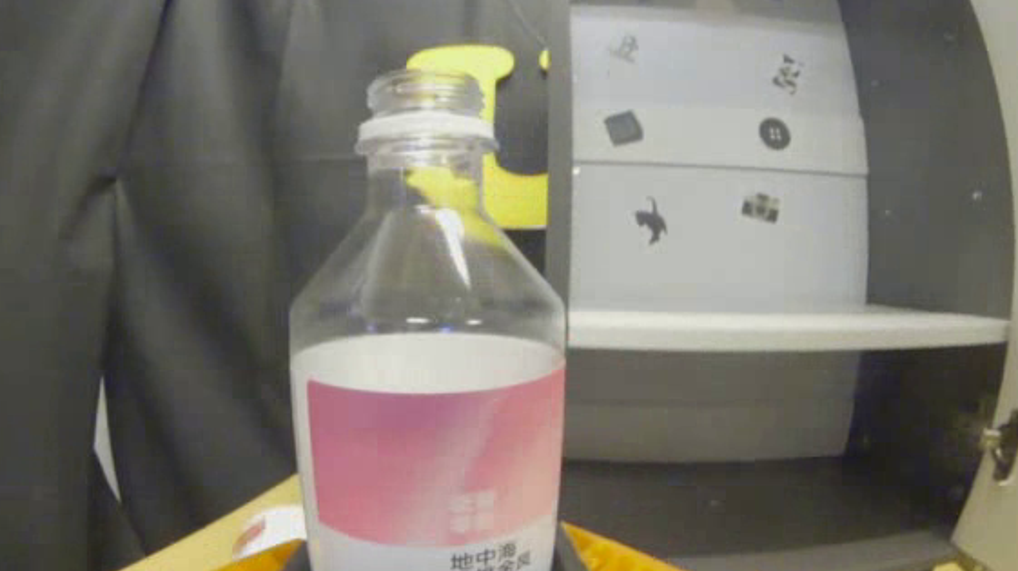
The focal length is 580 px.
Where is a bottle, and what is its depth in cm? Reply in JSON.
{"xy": [423, 314], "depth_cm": 10.4}
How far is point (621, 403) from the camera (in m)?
0.57
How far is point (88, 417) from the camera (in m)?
0.86
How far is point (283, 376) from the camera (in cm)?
92.7
